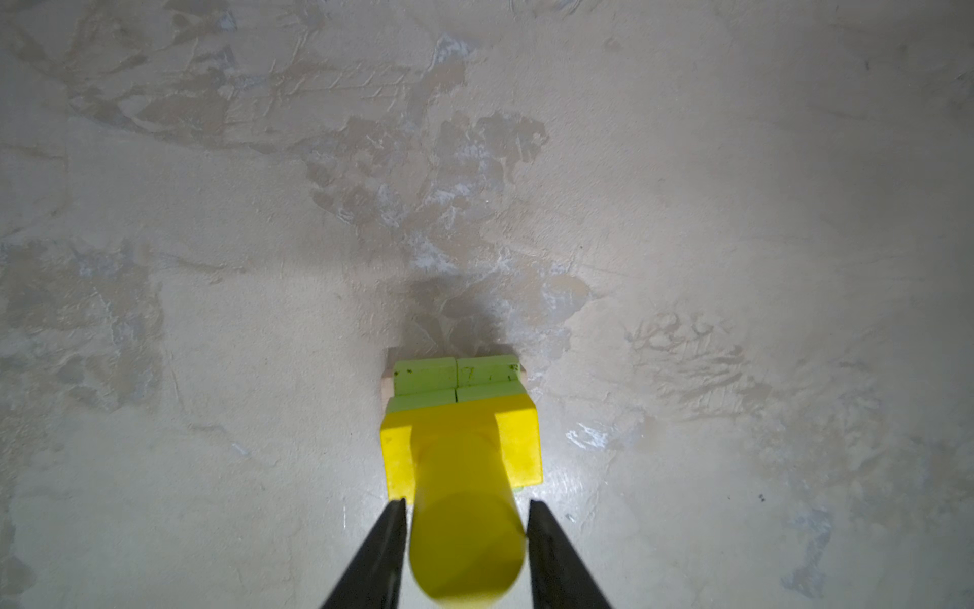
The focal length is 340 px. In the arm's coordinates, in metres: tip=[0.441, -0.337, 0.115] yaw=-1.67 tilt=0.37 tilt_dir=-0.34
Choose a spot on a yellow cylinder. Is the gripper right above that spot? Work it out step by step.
Yellow cylinder: pixel (468, 531)
Going straight down, the gripper lands at: (465, 491)
Gap right in the image: about -0.001 m
Gap up in the image: about 0.001 m
Image right, in the arm's axes = (cos(yaw), sin(yaw)) = (cos(-1.67), sin(-1.67)) = (-0.099, -0.995)
Image up, in the arm's axes = (-sin(yaw), cos(yaw)) = (0.995, -0.099)
Move = gap right * image right + gap up * image up = -0.001 * (-0.099, -0.995) + 0.001 * (0.995, -0.099) = (0.001, 0.001) m
Target = tip + move = (0.441, -0.337) + (0.001, 0.001) = (0.442, -0.336) m
Length of the move = sqrt(0.001^2 + 0.001^2) = 0.001 m
Lined up (within 0.02 m)? 0.001 < 0.02, so yes
